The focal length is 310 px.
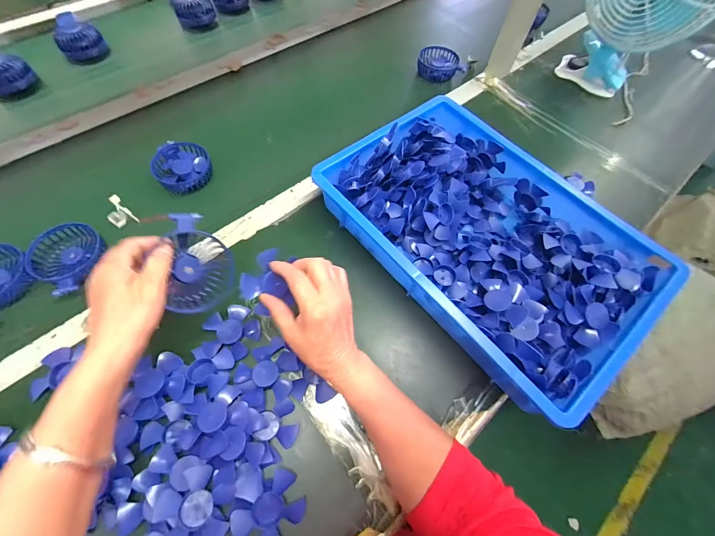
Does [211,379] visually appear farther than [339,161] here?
No

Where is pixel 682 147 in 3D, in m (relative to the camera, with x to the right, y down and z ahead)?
(0.693, -0.257, 0.666)

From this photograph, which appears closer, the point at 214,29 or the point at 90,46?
the point at 90,46

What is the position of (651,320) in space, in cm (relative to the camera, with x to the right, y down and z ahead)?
(34.3, 6.1, 36.4)

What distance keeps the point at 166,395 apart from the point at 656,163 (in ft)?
3.276

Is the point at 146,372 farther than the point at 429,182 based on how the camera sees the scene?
No

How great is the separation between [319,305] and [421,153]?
0.320 m

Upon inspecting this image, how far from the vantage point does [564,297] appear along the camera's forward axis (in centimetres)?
38.0

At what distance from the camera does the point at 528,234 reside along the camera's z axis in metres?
0.479

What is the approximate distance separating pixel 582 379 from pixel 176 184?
2.014 ft

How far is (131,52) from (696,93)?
122.1cm

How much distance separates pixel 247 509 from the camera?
32.0cm

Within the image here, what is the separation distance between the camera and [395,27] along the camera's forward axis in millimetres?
761

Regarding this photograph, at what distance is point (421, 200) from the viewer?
1.492ft

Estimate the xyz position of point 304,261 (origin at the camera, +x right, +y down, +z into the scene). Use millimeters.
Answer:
(-55, -6, 328)

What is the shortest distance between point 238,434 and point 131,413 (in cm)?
12.7

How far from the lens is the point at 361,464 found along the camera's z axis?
35.4 centimetres

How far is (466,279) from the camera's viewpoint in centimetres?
43.9

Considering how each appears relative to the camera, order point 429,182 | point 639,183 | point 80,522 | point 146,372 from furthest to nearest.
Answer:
point 639,183 → point 429,182 → point 146,372 → point 80,522

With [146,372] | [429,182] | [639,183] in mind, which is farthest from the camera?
[639,183]

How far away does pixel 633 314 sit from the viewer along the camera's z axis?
1.226 feet

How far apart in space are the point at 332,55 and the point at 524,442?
125.7 cm

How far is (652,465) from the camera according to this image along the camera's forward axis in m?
0.882
